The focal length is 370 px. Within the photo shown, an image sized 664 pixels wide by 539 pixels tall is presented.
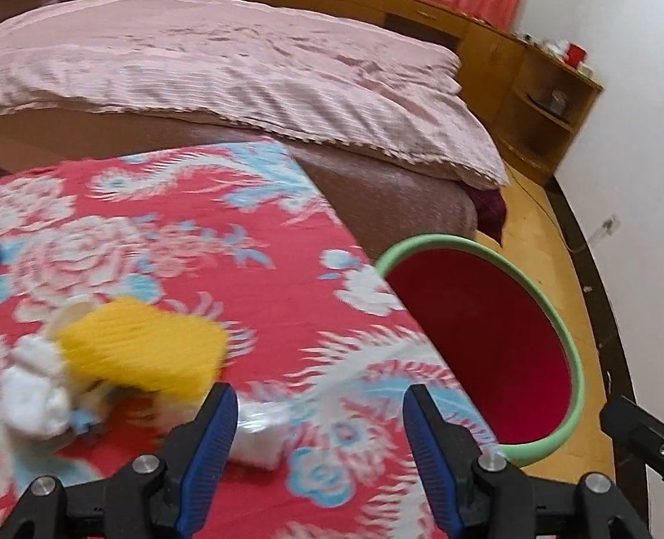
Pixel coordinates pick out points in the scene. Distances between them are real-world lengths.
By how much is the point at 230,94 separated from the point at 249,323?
608 millimetres

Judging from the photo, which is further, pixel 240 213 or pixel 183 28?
pixel 183 28

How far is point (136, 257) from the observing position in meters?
0.26

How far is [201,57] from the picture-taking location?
0.80 m

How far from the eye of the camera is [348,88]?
715 millimetres

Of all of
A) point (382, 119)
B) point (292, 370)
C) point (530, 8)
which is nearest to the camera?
point (292, 370)

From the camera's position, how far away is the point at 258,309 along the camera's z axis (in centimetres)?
25.0

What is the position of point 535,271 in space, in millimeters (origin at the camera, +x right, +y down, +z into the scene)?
(847, -3, 1394)

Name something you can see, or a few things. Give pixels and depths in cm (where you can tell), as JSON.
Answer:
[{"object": "red flowered table", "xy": [184, 271], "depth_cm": 25.8}, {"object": "pink cover", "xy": [220, 70], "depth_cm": 70.8}, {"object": "yellow foam net", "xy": [146, 346]}, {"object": "clear plastic wrapper", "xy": [263, 430]}]

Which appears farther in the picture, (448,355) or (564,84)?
(564,84)

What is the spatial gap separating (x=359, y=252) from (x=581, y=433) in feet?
3.47

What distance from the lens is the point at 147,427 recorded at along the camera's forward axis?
0.569ft

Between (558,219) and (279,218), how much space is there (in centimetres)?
201.4

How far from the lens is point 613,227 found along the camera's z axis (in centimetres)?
130.8

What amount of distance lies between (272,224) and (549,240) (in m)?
1.75

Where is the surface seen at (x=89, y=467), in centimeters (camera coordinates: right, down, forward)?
(-12.9, 10.3, 14.7)

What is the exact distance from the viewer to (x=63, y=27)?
96.4cm

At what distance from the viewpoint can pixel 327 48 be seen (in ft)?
3.50
